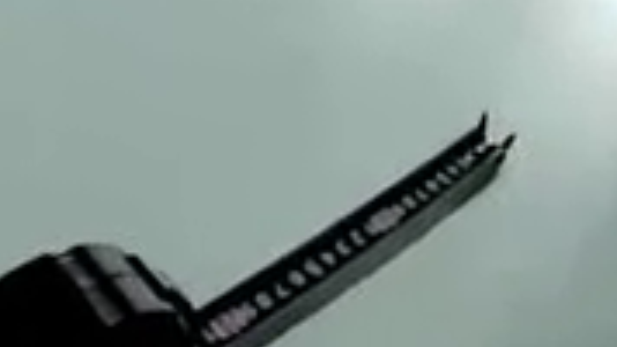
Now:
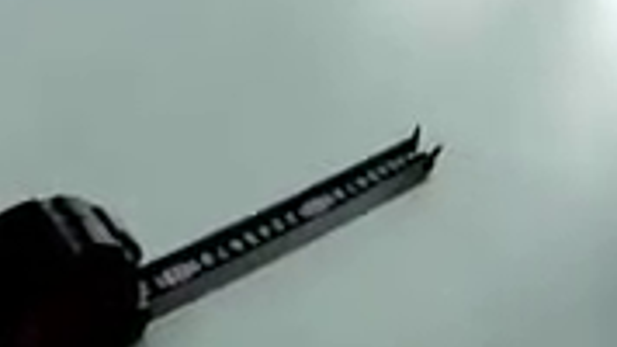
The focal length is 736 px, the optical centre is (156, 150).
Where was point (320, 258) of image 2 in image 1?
[394, 283]
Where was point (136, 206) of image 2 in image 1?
[164, 236]
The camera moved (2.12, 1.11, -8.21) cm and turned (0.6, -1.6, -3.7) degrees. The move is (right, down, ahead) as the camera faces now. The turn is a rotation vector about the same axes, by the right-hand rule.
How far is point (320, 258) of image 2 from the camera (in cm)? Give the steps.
Match in image 1: (394, 283)
Lens distortion: too large to triangulate
Depth by eye: about 39.4 cm
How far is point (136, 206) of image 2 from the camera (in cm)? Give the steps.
Match in image 1: (164, 236)
Lens distortion: small
Corrected for the turn = (164, 236) rotated by (-0.6, 1.6, 3.7) degrees = (179, 245)
Parallax in x = 179 - 136 = 43 px
Pixels from centre = 179 - 156 = 23 px
Depth = (focal length * move right - pixels from centre * move ahead) / parallax = (736 * 2.12 - 23 * (-8.21)) / 43 = (1560.32 - (-188.83)) / 43 = 1749.15 / 43 = 40.7 cm
